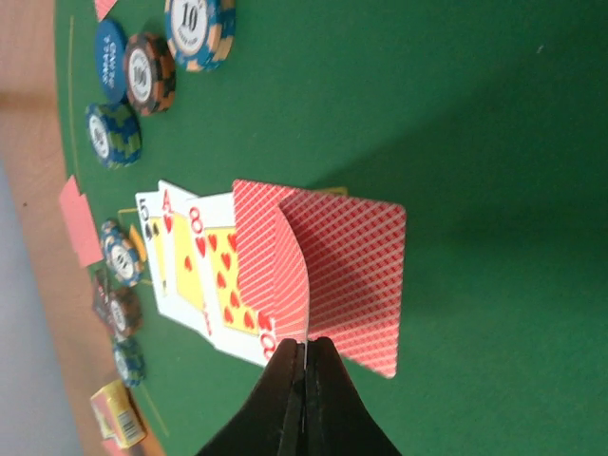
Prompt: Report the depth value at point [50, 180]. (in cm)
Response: Approximately 42.4 cm.

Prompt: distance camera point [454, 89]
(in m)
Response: Approximately 0.097 m.

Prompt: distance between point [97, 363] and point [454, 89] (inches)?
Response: Approximately 20.3 in.

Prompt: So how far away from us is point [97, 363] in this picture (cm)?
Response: Approximately 46.3 cm.

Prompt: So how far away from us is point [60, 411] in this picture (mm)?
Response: Approximately 714 mm.

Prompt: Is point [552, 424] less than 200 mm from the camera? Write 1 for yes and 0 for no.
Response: 1

